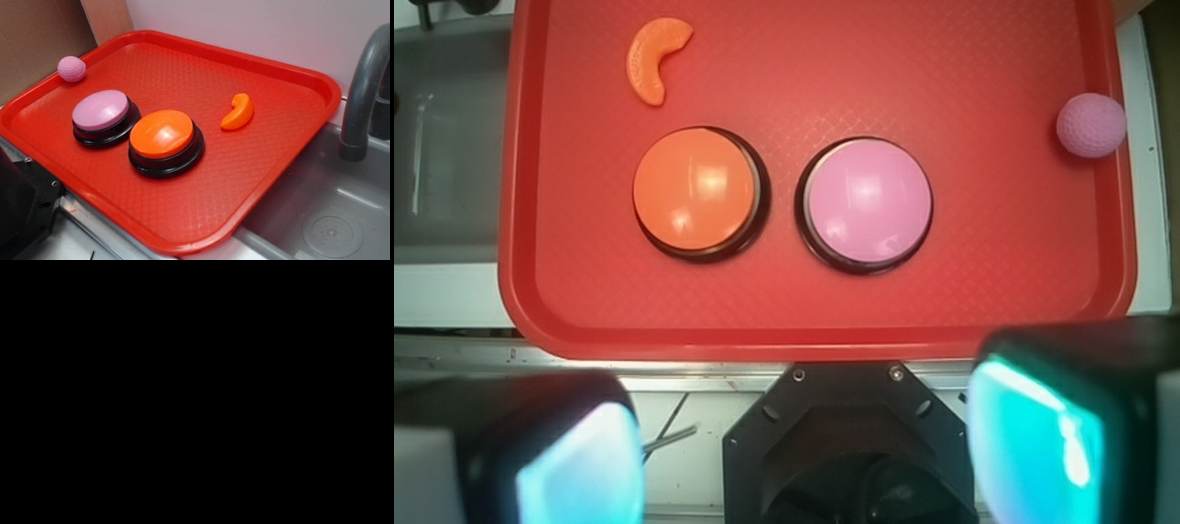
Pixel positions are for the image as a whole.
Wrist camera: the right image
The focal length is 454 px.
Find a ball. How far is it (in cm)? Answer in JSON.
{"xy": [1092, 125], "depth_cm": 28.4}
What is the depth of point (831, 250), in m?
0.283
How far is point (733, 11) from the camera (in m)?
0.319
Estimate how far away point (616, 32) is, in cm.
32.0
